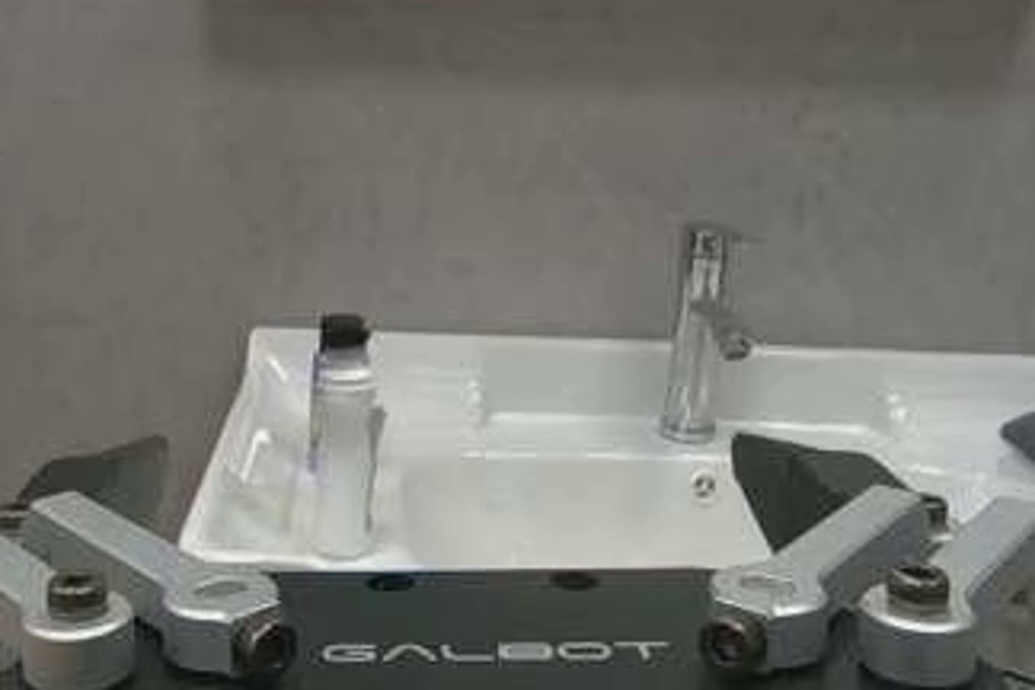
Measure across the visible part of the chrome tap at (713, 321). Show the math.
Physical size ~ 18.7 cm
Opposite edges: (701, 437), (723, 228)
Apparent size = sqrt((723 - 701)**2 + (437 - 228)**2) = 210 px
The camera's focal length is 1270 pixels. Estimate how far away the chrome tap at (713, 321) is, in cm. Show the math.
Depth = focal length * physical size / apparent size = 1270 * 18.7 / 210 = 113.1 cm
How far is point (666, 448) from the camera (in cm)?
108.5
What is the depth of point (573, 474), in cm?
105.4
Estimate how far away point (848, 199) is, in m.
1.17
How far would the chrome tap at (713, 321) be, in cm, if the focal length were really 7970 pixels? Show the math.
Depth = focal length * physical size / apparent size = 7970 * 18.7 / 210 = 709.7 cm
